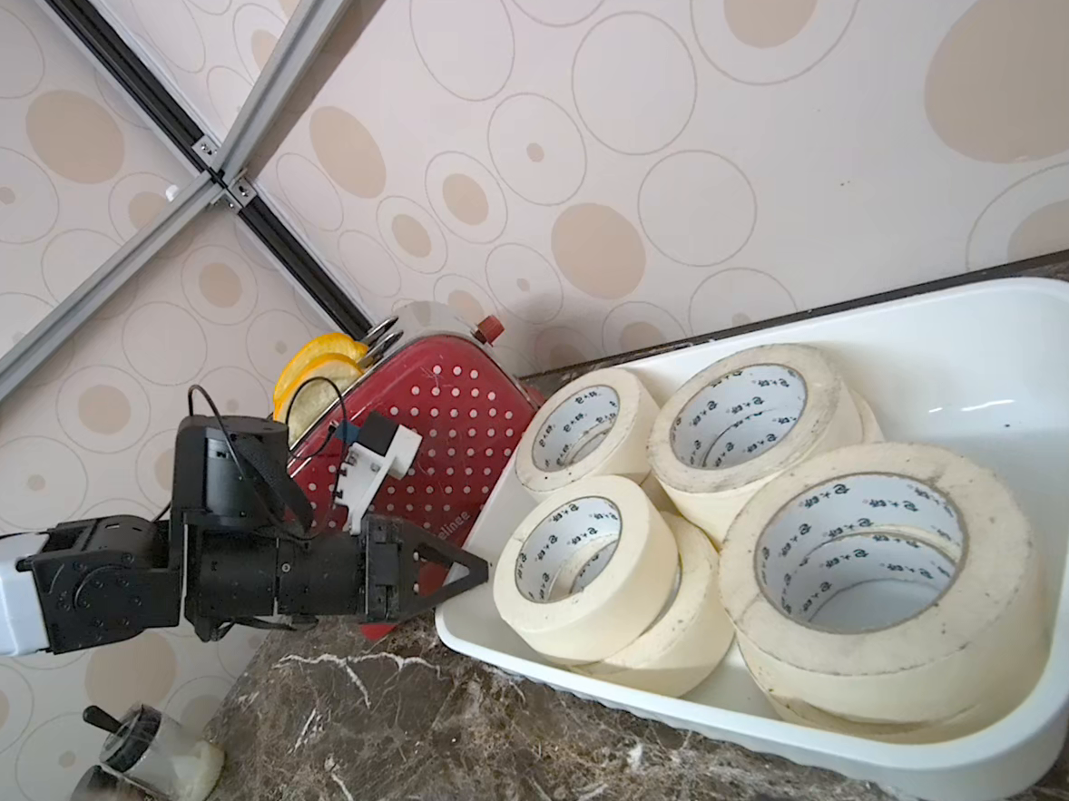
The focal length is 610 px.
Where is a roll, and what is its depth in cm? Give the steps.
Position in the image: (580, 611)
Opposite edges: (512, 628), (659, 515)
Span in the image = √((659 - 512)² + (628 - 515)²) = 185 px
Real span ≈ 10.9 cm
Depth = focal length × real span / span in the image = 610 × 10.9 / 185 = 35.9 cm
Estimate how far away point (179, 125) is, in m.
0.782
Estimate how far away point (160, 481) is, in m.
0.805
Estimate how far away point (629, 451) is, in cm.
42.2
